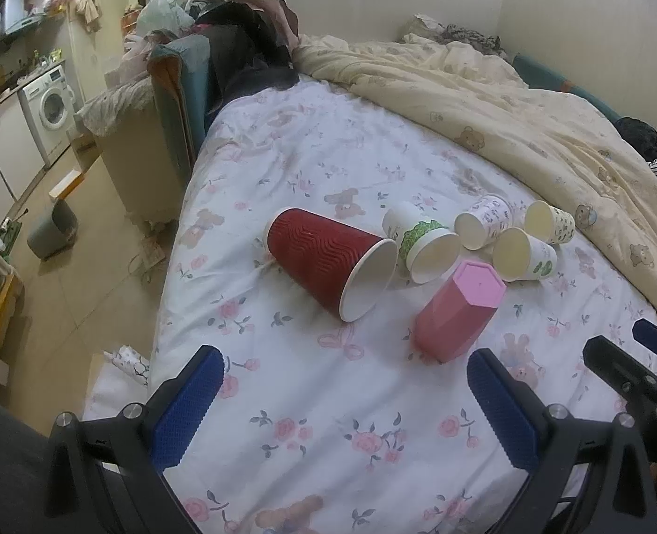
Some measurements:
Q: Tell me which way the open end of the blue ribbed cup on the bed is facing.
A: The ribbed cup is red, not blue; its open end faces right, towards the camera.
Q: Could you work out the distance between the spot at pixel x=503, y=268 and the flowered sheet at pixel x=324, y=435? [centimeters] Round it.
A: 30 cm.
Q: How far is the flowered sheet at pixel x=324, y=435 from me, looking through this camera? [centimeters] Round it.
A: 21 cm.
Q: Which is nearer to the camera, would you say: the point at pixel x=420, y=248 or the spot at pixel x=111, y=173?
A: The point at pixel x=420, y=248.
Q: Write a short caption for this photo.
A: Assorted cups on a floral bed
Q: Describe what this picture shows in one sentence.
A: Several cups, including a red ribbed one and a pink faceted one, lie on a bed with a floral sheet, with open gripper jaws in the foreground and a washing machine in the background.
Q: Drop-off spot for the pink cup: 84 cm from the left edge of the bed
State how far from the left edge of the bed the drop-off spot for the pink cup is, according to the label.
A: The label puts the drop-off spot 84 cm from the left edge of the bed.
